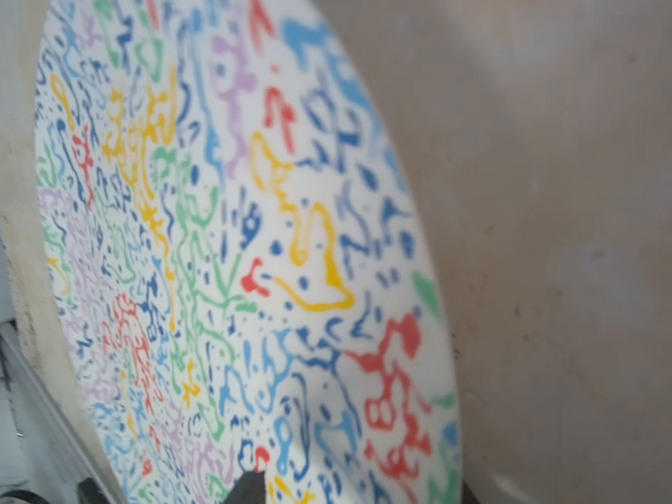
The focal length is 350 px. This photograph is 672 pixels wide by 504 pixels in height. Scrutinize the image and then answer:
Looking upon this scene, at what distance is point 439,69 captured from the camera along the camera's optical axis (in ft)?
0.233

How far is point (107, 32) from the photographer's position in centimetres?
11.4

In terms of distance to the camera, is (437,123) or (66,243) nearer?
(437,123)

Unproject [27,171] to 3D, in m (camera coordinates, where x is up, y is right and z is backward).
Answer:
(0.047, -0.197, -0.229)

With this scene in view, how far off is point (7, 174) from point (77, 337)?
130mm

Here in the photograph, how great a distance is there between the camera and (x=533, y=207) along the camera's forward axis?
6.6 cm

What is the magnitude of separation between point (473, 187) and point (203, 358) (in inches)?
4.15

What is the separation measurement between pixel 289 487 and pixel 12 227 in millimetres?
309

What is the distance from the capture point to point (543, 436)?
72 millimetres

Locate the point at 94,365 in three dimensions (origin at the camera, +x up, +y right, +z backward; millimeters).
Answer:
(-65, -147, -211)

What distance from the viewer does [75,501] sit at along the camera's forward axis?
33.4cm

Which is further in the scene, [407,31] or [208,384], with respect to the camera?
[208,384]

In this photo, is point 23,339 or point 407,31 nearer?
point 407,31

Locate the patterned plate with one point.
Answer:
(226, 217)

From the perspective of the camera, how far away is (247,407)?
0.111 meters

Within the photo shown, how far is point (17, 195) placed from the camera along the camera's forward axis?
0.252 m

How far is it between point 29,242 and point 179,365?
20.7 centimetres

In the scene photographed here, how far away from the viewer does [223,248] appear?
3.94 inches
